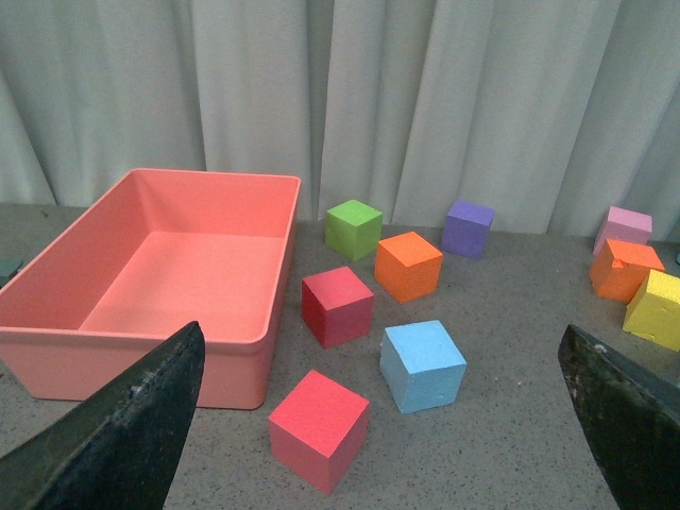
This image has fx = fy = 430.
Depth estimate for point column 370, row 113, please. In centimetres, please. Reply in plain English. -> Point column 370, row 113 sits about 62 cm away.
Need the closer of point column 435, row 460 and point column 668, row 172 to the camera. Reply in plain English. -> The closer one is point column 435, row 460.
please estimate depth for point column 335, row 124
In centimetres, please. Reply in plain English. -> I'd say 62 cm.
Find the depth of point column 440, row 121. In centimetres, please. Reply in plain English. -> 61 cm or so.
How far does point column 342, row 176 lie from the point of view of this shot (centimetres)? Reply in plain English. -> It's about 67 cm away.
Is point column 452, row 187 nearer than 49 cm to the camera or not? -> No
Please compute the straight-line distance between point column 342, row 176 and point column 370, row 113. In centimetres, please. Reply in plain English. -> ~11 cm
